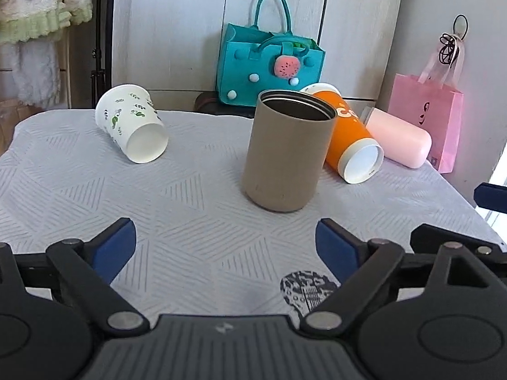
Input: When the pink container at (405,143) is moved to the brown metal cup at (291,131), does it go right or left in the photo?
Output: left
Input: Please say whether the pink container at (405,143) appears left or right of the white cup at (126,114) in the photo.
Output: right
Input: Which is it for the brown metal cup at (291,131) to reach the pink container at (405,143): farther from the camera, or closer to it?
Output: farther
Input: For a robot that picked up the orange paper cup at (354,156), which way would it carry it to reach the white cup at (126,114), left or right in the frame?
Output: left
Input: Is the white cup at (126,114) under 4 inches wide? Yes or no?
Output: yes
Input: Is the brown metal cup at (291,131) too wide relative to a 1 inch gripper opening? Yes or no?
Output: yes
